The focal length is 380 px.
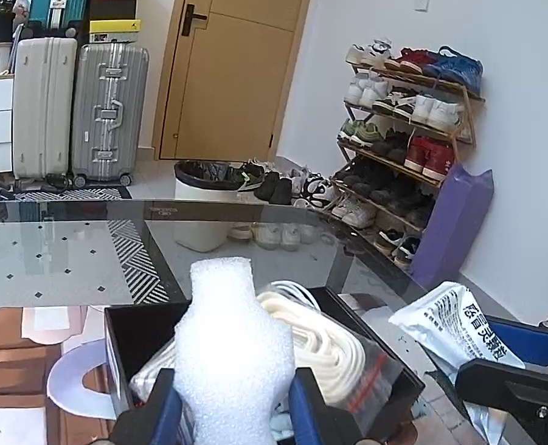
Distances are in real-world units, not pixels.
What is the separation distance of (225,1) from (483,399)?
2.532 m

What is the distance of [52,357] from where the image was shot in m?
0.241

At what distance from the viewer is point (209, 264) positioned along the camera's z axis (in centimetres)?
13.7

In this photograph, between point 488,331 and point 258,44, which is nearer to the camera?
point 488,331

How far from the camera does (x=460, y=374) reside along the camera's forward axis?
0.411 ft

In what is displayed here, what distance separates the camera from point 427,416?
0.283 m

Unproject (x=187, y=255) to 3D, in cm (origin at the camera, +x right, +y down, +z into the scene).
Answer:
(-11.0, 4.1, 46.9)

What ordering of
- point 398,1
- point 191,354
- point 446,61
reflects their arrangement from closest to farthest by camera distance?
point 191,354
point 446,61
point 398,1

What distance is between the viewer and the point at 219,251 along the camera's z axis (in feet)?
1.630

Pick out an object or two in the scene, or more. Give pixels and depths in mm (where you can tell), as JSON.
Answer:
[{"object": "black box", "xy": [142, 331], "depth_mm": 222}, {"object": "coiled white cable", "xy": [315, 325]}, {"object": "glass counter", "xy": [39, 255]}]

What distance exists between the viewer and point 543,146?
1.237m

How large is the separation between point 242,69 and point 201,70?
0.294 meters

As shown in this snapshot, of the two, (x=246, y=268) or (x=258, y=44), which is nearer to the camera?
(x=246, y=268)

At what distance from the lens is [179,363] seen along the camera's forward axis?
0.108 metres

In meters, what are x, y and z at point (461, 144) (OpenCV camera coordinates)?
(0.841, -0.372, 1.508)

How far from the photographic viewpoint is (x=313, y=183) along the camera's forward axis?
2191mm

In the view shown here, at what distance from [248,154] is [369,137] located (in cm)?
114.0

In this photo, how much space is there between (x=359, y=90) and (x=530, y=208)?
953 millimetres
